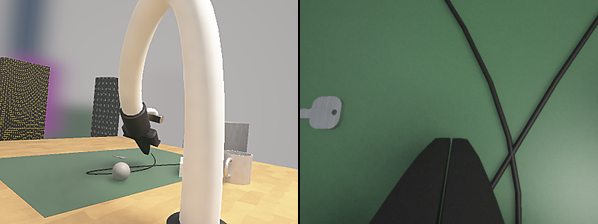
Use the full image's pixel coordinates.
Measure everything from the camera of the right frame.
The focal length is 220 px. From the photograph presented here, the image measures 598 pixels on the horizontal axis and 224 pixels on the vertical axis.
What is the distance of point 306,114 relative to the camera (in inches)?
6.57

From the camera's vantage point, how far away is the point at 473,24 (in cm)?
15.5

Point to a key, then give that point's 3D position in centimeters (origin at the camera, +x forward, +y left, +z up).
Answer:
(317, 113), at (16.4, 9.0, -0.1)

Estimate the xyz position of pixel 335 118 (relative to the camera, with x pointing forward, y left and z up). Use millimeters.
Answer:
(160, 76, -5)

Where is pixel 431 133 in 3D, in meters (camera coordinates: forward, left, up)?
(0.144, 0.011, -0.014)

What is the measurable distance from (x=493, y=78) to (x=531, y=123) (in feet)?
0.124

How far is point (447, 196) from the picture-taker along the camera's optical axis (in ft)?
0.255

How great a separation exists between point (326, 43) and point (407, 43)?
66mm

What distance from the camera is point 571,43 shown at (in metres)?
0.136

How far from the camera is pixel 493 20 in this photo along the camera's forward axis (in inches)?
6.01

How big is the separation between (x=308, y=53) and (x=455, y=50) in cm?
11.5

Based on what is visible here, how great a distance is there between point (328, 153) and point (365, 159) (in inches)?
1.08

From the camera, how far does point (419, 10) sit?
169mm

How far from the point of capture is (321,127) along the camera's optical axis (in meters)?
0.161

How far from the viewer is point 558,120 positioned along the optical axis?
5.00 inches
